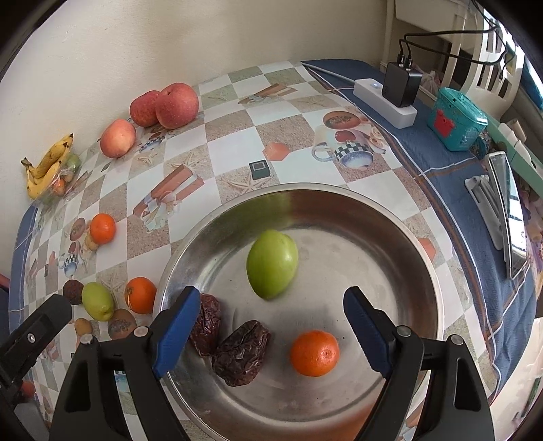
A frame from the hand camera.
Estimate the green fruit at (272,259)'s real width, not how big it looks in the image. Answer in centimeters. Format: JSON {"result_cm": 3.8}
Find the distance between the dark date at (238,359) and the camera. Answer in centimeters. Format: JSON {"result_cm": 12.4}
